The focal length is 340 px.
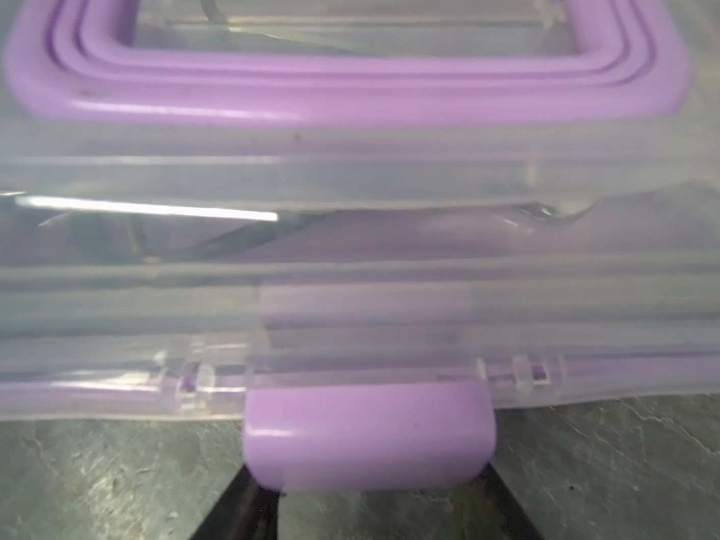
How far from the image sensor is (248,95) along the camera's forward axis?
67 millimetres

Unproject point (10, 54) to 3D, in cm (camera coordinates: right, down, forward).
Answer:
(-6.6, -3.8, 6.4)

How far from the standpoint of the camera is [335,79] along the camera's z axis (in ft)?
0.219

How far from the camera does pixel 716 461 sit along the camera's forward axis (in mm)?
143

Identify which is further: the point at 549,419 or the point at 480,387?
the point at 549,419

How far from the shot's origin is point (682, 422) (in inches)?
5.90

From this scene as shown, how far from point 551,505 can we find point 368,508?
7.2 centimetres

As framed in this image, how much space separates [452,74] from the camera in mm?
70

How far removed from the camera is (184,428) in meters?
0.145

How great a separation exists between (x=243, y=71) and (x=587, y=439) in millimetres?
177

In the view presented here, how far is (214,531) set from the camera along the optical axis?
65 mm

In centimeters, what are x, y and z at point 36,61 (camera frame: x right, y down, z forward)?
(-6.1, -3.6, 6.4)

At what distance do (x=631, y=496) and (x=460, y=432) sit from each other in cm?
13.1

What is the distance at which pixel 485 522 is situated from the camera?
0.073 m

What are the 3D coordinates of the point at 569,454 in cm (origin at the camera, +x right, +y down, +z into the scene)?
(8.8, 7.2, 14.4)

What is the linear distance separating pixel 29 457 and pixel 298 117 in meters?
0.174

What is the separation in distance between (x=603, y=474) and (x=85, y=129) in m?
0.202

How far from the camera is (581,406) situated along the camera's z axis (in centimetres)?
15.2

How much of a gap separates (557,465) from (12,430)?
0.229m

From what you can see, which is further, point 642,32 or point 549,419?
point 549,419

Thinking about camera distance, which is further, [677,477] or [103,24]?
[677,477]
